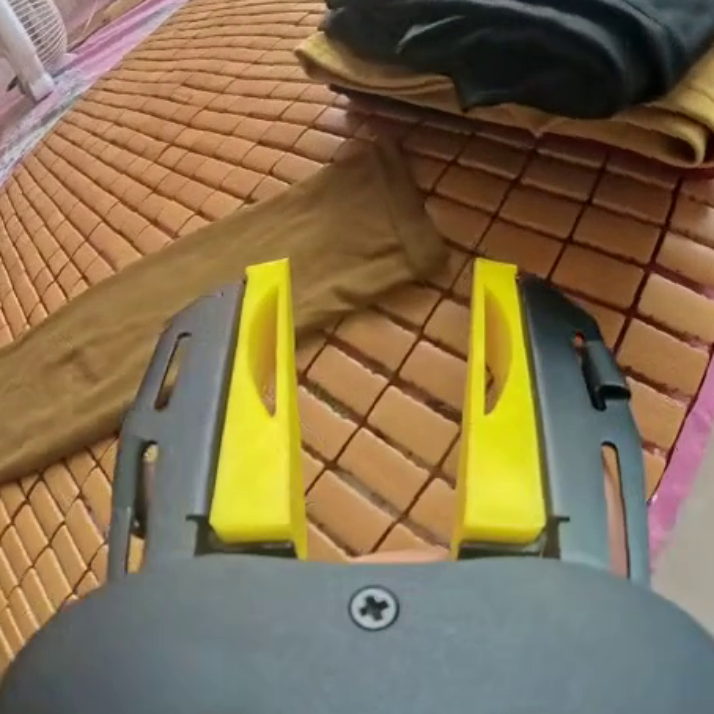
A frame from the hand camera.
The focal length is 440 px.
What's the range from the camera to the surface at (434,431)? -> 203 millimeters
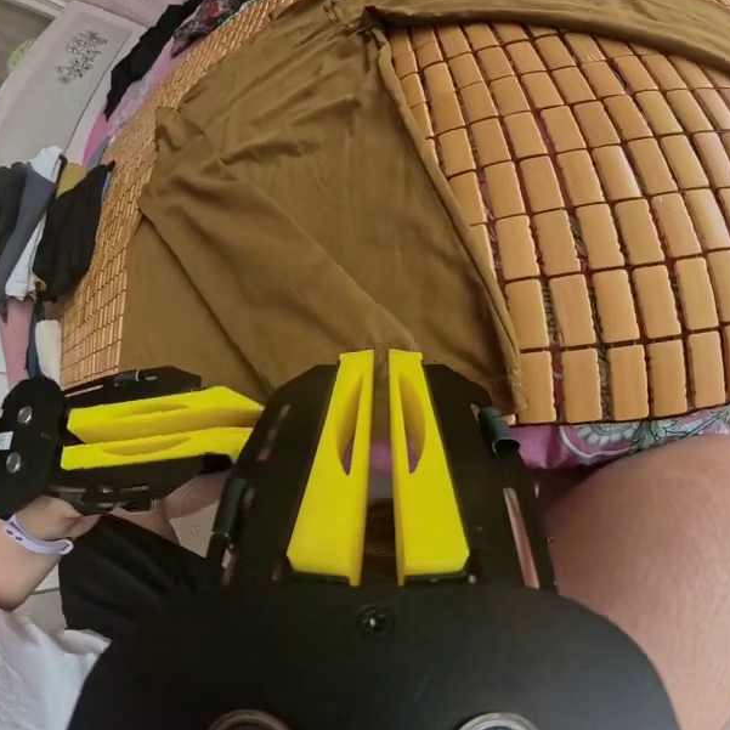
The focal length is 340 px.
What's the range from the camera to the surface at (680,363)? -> 142 millimeters
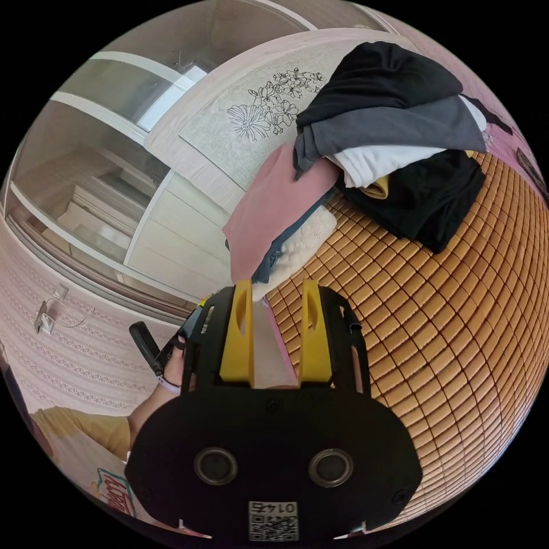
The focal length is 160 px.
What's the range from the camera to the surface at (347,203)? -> 339 millimeters
